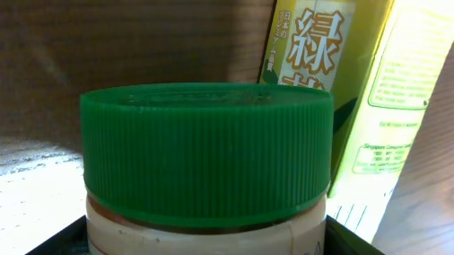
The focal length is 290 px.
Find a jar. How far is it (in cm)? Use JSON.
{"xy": [206, 171], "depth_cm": 5.8}
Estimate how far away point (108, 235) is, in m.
0.07
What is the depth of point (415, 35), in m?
0.08
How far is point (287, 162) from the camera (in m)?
0.06
